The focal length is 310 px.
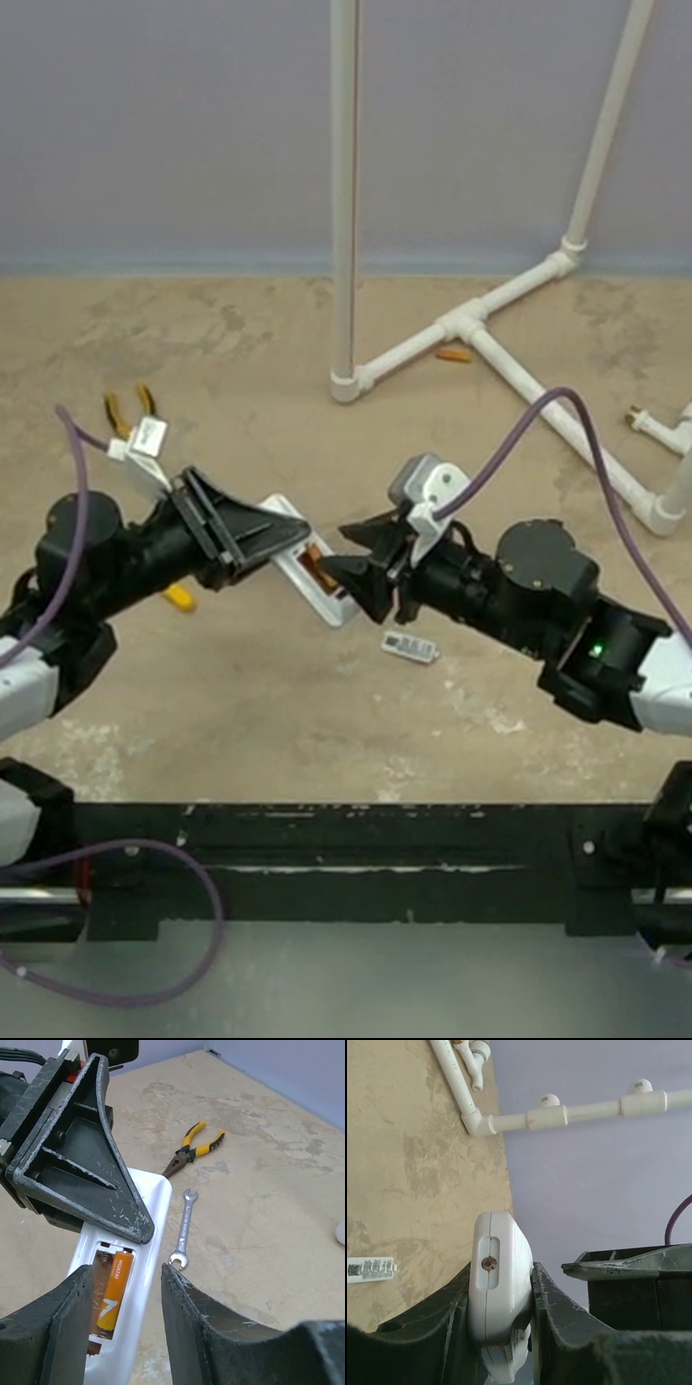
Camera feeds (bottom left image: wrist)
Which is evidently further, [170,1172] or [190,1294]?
[170,1172]

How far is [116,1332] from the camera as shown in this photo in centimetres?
16.2

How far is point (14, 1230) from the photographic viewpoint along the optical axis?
1.328ft

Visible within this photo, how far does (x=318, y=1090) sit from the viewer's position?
640 millimetres

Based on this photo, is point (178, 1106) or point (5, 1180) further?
point (178, 1106)

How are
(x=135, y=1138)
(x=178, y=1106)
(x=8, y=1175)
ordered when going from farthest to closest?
(x=178, y=1106) → (x=135, y=1138) → (x=8, y=1175)

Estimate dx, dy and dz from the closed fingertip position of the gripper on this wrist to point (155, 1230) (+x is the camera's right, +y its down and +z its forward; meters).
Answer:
(0.011, -0.018, 0.041)

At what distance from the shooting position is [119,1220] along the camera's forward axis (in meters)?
0.174

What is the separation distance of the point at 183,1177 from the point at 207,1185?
0.132 feet

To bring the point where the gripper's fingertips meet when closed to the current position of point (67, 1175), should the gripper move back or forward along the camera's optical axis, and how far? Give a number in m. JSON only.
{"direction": "forward", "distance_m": 0.032}

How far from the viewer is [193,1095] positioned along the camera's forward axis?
0.651 metres

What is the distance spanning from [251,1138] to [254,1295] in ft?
0.981

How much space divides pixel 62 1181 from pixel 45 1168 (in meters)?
0.013

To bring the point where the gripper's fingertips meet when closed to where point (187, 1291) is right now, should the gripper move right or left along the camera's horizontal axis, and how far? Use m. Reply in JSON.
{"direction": "right", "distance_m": 0.027}

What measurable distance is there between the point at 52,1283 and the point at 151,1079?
505 mm

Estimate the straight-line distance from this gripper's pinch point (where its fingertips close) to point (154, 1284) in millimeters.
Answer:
239

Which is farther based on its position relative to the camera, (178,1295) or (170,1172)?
(170,1172)

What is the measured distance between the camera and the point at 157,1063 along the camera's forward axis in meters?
0.730

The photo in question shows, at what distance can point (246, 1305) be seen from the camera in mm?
372

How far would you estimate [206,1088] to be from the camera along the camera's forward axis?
67.0 centimetres

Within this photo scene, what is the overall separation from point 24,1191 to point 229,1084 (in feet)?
2.014

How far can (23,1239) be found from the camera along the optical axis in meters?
0.397

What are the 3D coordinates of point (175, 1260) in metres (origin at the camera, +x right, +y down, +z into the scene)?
(0.003, 0.060, 0.398)

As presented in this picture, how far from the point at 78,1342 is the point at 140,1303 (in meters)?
0.076

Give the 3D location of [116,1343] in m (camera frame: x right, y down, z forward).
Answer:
(-0.029, 0.069, 0.161)

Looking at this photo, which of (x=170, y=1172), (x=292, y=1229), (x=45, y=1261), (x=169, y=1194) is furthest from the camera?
(x=170, y=1172)

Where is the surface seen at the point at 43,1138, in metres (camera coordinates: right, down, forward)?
(-0.072, -0.042, 0.168)
